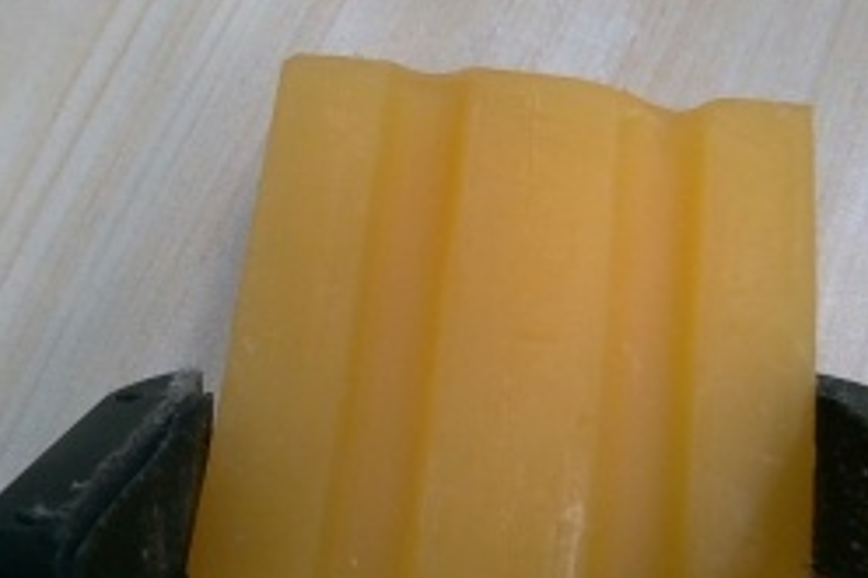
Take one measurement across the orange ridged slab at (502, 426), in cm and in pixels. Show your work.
True size ≈ 6.1 cm
Endpoints: (218, 421), (809, 432)
Size in pixels = sqrt((809 - 218)^2 + (432 - 421)^2) = 591 px
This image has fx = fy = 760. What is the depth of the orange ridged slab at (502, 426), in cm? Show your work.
Distance = focal length * true size / size in pixels = 760 * 6.1 / 591 = 7.8 cm
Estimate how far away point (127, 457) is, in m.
0.073
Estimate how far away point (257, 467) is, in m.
0.078
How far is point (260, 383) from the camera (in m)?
0.080
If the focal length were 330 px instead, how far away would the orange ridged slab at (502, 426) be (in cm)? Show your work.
Distance = focal length * true size / size in pixels = 330 * 6.1 / 591 = 3.4 cm
